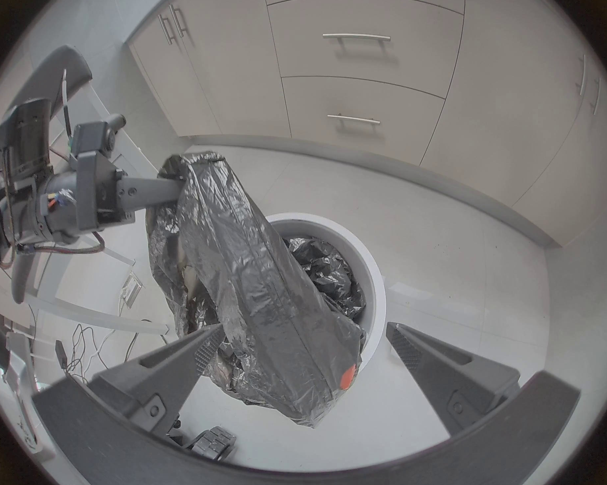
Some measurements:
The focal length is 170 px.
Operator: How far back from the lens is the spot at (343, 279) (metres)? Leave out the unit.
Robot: 0.224
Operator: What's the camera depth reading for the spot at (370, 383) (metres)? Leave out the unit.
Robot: 0.311
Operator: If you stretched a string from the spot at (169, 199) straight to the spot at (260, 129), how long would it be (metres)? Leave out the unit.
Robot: 0.628
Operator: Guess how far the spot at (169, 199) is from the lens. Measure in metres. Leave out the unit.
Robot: 0.119
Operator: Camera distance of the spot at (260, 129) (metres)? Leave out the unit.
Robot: 0.589
